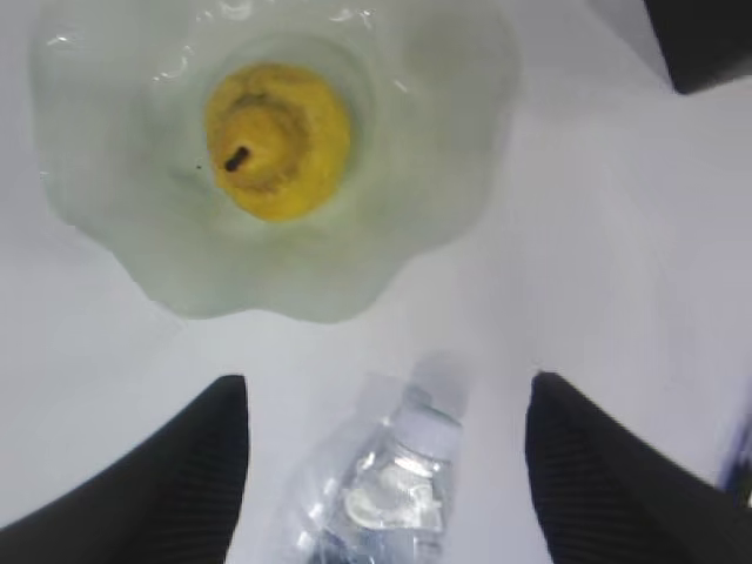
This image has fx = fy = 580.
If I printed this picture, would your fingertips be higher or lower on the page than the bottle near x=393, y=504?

higher

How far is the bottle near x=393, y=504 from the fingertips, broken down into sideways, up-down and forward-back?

right 4mm / down 126mm / forward 108mm

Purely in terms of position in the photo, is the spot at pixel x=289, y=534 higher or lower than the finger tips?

lower

